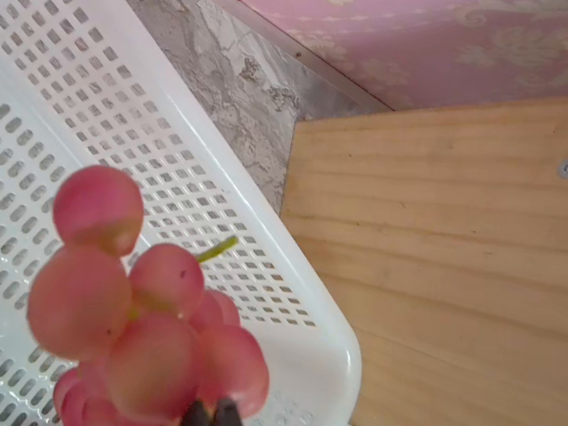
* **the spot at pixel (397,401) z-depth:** 314 mm.
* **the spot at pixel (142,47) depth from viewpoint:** 205 mm.
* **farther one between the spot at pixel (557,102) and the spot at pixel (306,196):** The spot at pixel (306,196).
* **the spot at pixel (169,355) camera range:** 97 mm.
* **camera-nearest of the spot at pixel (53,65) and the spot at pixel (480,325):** The spot at pixel (53,65).
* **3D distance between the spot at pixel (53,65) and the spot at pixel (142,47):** 65 mm.
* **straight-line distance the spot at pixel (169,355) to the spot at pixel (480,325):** 231 mm.
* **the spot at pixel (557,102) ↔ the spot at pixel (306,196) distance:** 182 mm.
